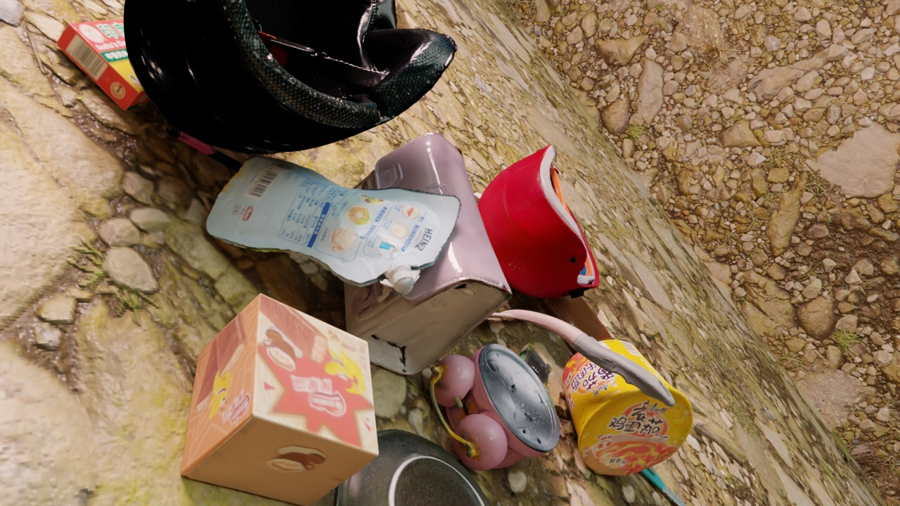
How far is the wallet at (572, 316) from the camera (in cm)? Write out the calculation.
Edge pixels: (542, 301), (612, 338)
Actual size ≈ 12.2 cm
Apparent size = √((612 - 542)² + (338 - 301)²) = 79 px
Focal length ≈ 650 px
Distance from the camera = focal length × actual size / apparent size = 650 × 12.2 / 79 = 100.4 cm
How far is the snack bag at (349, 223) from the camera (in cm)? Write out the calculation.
Edge pixels: (214, 202), (441, 249)
Actual size ≈ 19.3 cm
Apparent size = √((441 - 214)² + (249 - 202)²) = 232 px
Distance from the camera = focal length × actual size / apparent size = 650 × 19.3 / 232 = 54.1 cm
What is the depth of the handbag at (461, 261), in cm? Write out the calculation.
Edge pixels: (426, 133), (426, 368)
Actual size ≈ 22.3 cm
Apparent size = 368 - 133 = 235 px
Distance from the camera = focal length × actual size / apparent size = 650 × 22.3 / 235 = 61.7 cm
